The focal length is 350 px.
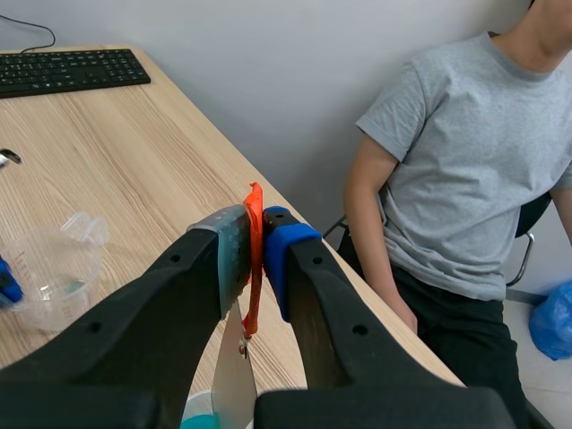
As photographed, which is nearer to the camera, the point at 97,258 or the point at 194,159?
the point at 97,258

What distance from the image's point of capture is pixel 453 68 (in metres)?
0.722

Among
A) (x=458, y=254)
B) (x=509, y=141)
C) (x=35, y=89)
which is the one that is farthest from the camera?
(x=458, y=254)

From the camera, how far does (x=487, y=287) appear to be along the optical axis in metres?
0.798

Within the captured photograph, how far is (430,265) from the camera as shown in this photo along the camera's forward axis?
0.782 meters

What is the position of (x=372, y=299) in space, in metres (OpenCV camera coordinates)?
(0.136, 0.134, 0.549)

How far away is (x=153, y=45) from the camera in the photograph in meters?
0.820

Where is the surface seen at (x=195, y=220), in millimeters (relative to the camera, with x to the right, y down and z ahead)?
(-142, 10, 550)

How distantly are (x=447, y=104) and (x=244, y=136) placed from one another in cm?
53.4

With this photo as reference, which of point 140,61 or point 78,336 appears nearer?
point 78,336

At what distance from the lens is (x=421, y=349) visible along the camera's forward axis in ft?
1.689

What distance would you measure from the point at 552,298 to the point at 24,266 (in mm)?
1943

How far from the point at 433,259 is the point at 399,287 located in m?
0.099

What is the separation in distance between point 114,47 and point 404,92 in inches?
26.15

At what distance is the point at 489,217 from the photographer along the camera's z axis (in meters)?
0.767

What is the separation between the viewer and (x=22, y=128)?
56.9 cm

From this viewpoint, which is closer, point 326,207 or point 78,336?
point 78,336

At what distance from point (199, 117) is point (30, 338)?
19.15 inches

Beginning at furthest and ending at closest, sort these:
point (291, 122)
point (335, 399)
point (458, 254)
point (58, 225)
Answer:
point (291, 122)
point (458, 254)
point (58, 225)
point (335, 399)

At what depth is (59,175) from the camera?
53.2cm

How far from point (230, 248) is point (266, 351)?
1.239 feet

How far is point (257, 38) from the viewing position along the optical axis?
31.79 inches

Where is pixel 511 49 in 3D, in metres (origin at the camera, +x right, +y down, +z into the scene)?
(0.454, -0.333, 0.688)
